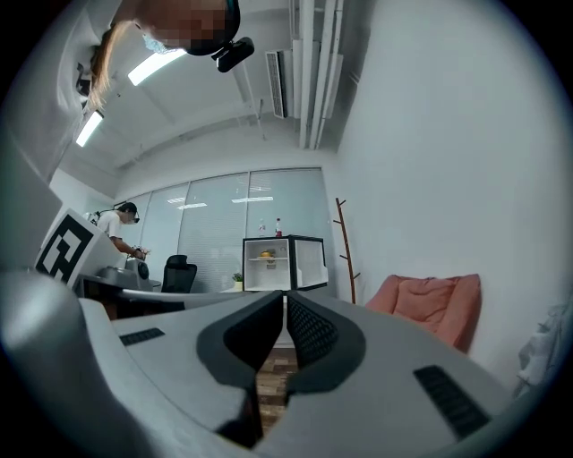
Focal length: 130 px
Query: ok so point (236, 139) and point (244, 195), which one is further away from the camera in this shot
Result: point (236, 139)
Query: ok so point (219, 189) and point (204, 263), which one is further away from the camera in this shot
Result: point (219, 189)
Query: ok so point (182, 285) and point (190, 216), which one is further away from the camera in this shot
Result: point (190, 216)
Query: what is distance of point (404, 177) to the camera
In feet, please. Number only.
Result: 2
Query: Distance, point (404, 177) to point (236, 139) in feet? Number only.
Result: 8
